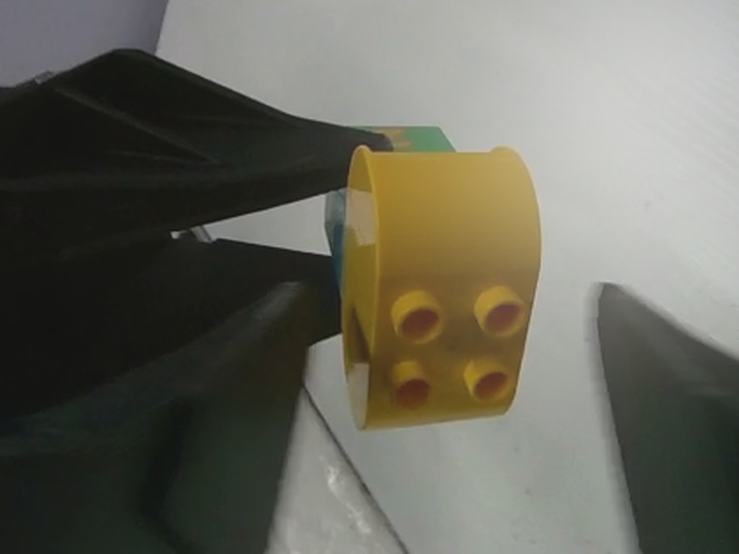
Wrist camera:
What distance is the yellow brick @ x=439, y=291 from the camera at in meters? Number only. 0.123
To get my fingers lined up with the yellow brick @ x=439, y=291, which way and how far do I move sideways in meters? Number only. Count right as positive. -0.002
